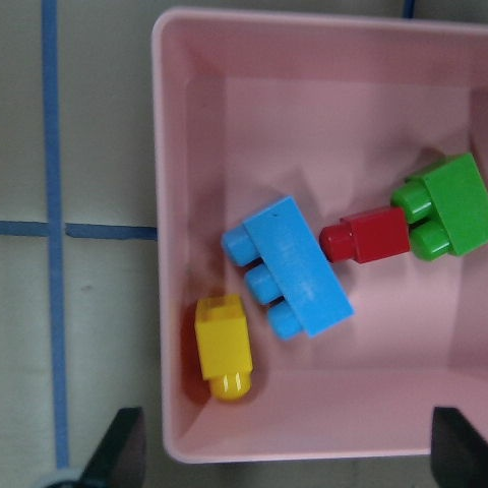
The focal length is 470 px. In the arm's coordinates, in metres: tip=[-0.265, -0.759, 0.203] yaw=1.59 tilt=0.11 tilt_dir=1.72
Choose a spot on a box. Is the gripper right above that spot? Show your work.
Box: at (333, 432)
Going straight down, the gripper lands at: (245, 297)
Offset right in the image: about 0.048 m
Offset up in the image: about -0.070 m
Image right, in the arm's axes = (cos(yaw), sin(yaw)) = (cos(1.59), sin(1.59)) = (-0.019, 1.000)
Image up, in the arm's axes = (-sin(yaw), cos(yaw)) = (-1.000, -0.019)
Move = offset right * image right + offset up * image up = 0.048 * (-0.019, 1.000) + (-0.070) * (-1.000, -0.019) = (0.069, 0.049) m
Target = tip + move = (-0.265, -0.759) + (0.069, 0.049) = (-0.196, -0.710) m
Distance to move = sqrt(0.069^2 + 0.049^2) = 0.085 m
Lined up (within 0.02 m)? 0.085 >= 0.02, so no
